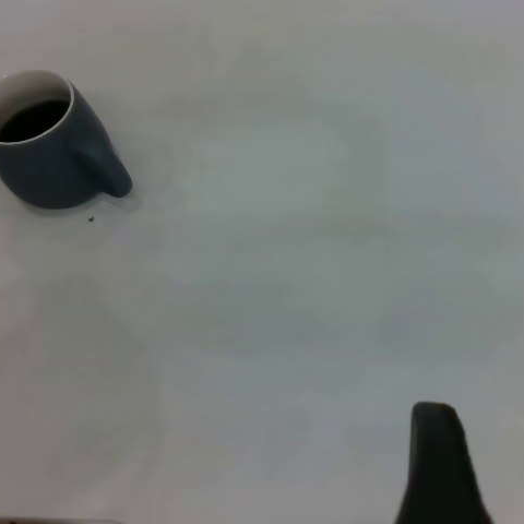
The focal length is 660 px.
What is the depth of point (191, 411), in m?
0.438
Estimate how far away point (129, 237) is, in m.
0.505
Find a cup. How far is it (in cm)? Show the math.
Position in the image: (40, 164)
Edges: (6, 76), (82, 203)
Size in the image = sqrt((82 - 6)^2 + (203 - 76)^2) = 148 px
Actual size ≈ 10.7 cm
Depth = focal length * actual size / size in the image = 660 * 10.7 / 148 = 47.7 cm
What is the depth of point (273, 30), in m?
0.607
